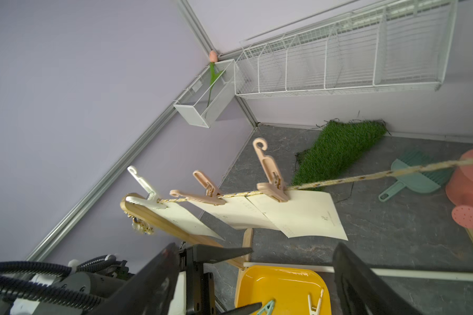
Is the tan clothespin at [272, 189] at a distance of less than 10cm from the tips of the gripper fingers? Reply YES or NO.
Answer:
YES
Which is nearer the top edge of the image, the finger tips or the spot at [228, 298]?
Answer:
the finger tips
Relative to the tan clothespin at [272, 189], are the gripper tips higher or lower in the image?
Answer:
lower
